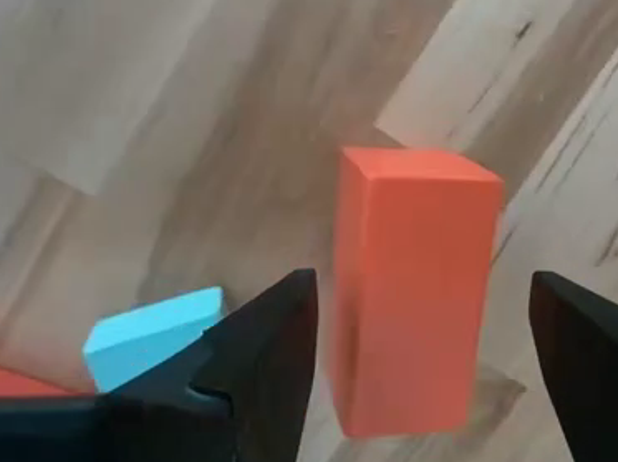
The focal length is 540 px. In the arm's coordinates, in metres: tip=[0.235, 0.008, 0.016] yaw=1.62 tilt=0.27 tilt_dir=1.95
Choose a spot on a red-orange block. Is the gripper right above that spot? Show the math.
Red-orange block: at (411, 292)
Going straight down, the gripper lands at: (439, 298)
Error right in the picture: about -0.007 m
Error up in the picture: about 0.004 m
Picture right, in the arm's axes = (cos(yaw), sin(yaw)) = (cos(1.62), sin(1.62)) = (-0.049, 0.999)
Picture up, in the arm's axes = (-sin(yaw), cos(yaw)) = (-0.999, -0.049)
Move = error right * picture right + error up * picture up = -0.007 * (-0.049, 0.999) + 0.004 * (-0.999, -0.049) = (-0.004, -0.007) m
New position = tip + move = (0.235, 0.008) + (-0.004, -0.007) = (0.231, 0.001) m
Distance to move = sqrt((-0.004)^2 + (-0.007)^2) = 0.008 m
Lined up (within 0.02 m)? 0.008 < 0.02, so yes
